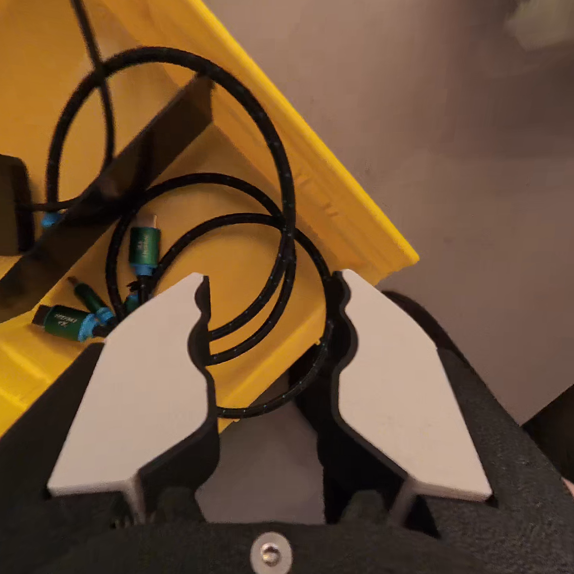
1. Range to pixel x=491, y=477? Answer in cm.
6.3 cm from the camera.
2. I need to know which of the dark divider at x=104, y=204 and the grey table at x=499, y=148 is farther from the camera.
The grey table is further.
3. How far is pixel x=281, y=454 from where the picture was taken? Answer in cm.
Roughly 29.8 cm from the viewpoint.
4. in the picture how much farther away pixel x=515, y=331 is than pixel x=470, y=420
Answer in cm.
Pixel x=515, y=331 is 23.2 cm farther back.
5. depth check: pixel x=284, y=292 vs pixel x=483, y=129, which is farther
It would be pixel x=483, y=129.
6. Give the 3D distance separating the dark divider at x=104, y=204 and pixel x=491, y=477. Answer in cm.
21.9 cm
7. More than 60 cm between the camera and pixel x=346, y=77? Write 1 for yes and 0 for no.
0
8. How far would I have to move to get from pixel x=346, y=77 to pixel x=281, y=454 in a straight line? Answer in cm.
Best guess: 29.2 cm.
